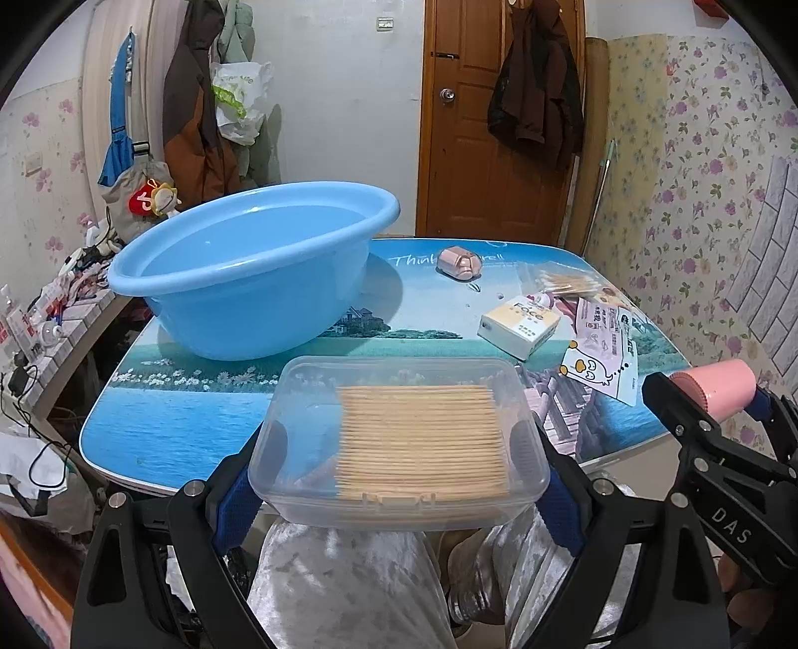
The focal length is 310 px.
Suppose the fingers open to 3 cm. Is the small pink toy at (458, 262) too wide to slip between them?
Answer: Yes.
left or right: which way does the round light-blue plastic basin at (245, 275) go to reach the small pink toy?
Answer: Right.
Against the small pink toy, is the round light-blue plastic basin at (245, 275) nearer to or farther from the camera? Reply closer or farther.
Answer: Closer.
